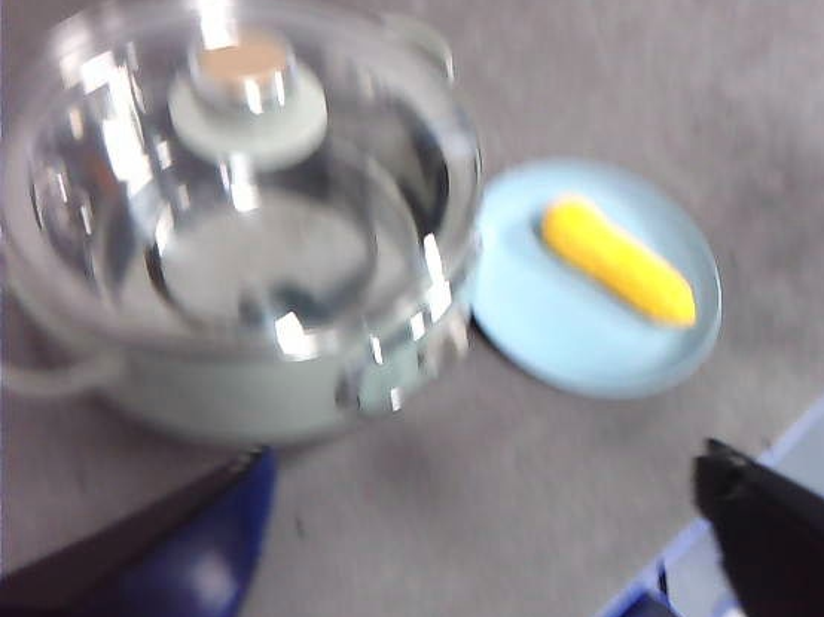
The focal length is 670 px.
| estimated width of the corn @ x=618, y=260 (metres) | 0.042 |
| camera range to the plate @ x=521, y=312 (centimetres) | 47.9 |
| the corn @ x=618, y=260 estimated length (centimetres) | 13.4 |
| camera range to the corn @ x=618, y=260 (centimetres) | 48.1 |
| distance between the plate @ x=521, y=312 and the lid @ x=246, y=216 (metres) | 0.196 |
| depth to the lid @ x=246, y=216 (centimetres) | 44.7 |
